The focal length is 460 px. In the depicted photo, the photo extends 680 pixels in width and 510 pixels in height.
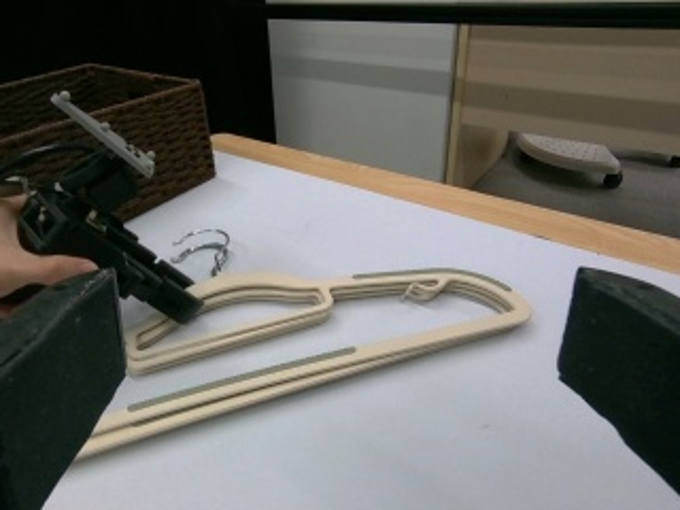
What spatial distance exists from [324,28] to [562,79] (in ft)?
2.493

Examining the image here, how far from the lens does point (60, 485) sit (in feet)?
0.798

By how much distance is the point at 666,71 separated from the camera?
1177mm

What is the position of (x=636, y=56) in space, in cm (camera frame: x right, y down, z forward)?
(72.4, -48.9, 119.6)

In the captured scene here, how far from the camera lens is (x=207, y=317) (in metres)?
0.361

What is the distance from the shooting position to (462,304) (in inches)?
14.44

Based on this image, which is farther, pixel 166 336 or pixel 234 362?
pixel 166 336

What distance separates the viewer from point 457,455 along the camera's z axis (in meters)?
0.262

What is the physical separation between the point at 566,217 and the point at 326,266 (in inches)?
10.52

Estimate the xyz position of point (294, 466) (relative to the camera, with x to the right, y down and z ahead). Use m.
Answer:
(-0.026, 0.119, 0.257)

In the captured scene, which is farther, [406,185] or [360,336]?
[406,185]

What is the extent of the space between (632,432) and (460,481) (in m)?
0.189

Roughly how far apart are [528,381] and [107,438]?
10.39 inches

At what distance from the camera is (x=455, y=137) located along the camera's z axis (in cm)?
154.2

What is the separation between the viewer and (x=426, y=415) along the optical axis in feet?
0.935

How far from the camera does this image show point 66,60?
0.990 metres

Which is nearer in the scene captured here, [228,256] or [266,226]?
[228,256]
